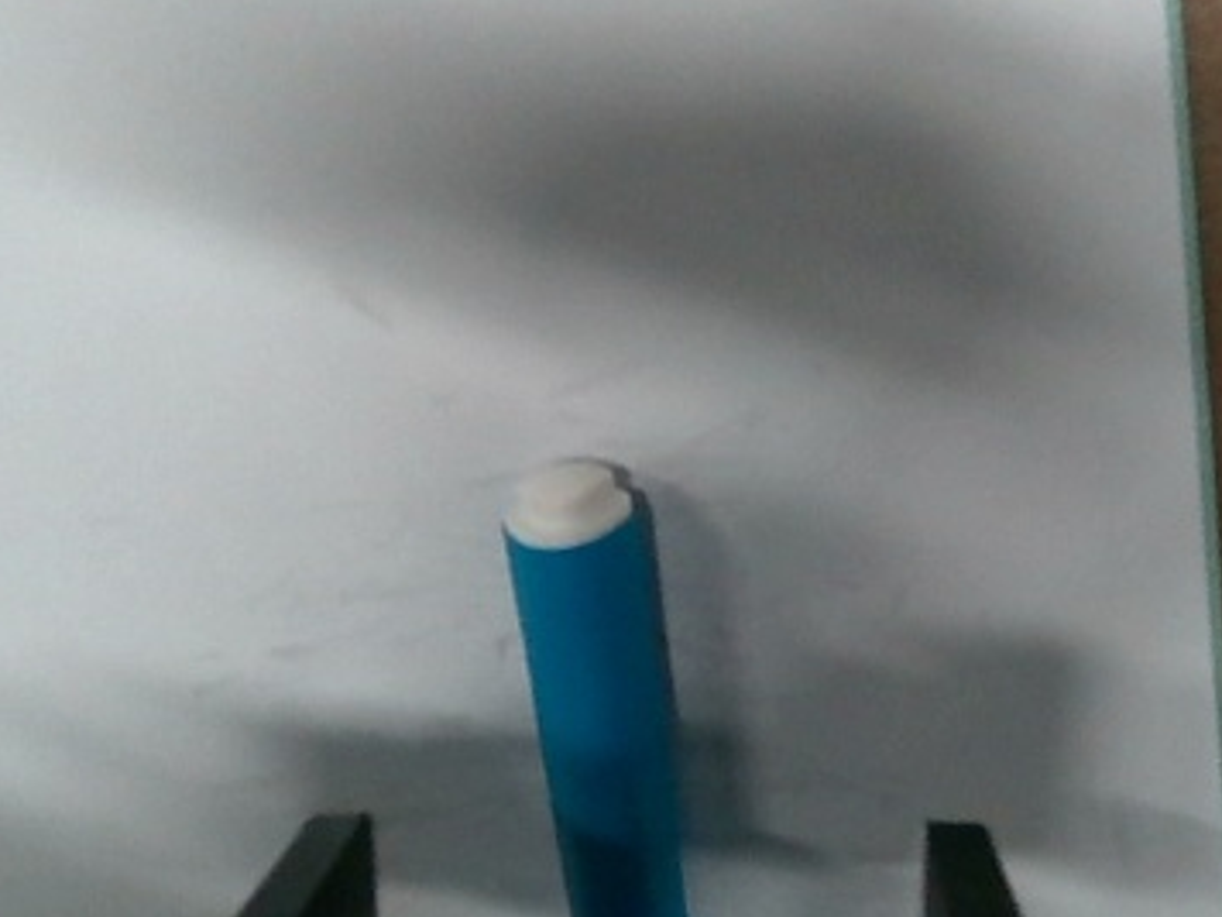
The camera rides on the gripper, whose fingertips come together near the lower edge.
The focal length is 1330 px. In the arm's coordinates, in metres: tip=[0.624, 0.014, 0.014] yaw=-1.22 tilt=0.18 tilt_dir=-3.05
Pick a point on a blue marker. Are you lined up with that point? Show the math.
Blue marker: at (595, 812)
Spot straight below the gripper: (662, 862)
Error right in the picture ≈ -0.008 m
Error up in the picture ≈ 0.008 m
Picture right, in the arm's axes = (cos(yaw), sin(yaw)) = (cos(-1.22), sin(-1.22)) = (0.344, -0.939)
Picture up, in the arm's axes = (-sin(yaw), cos(yaw)) = (0.939, 0.344)
Move = error right × picture right + error up × picture up = -0.008 × (0.344, -0.939) + 0.008 × (0.939, 0.344) = (0.005, 0.010) m
New position = tip + move = (0.624, 0.014) + (0.005, 0.010) = (0.629, 0.024) m
Distance to move = √(0.005² + 0.010²) = 0.011 m
Lined up (within 0.02 m)? 0.011 < 0.02, so yes
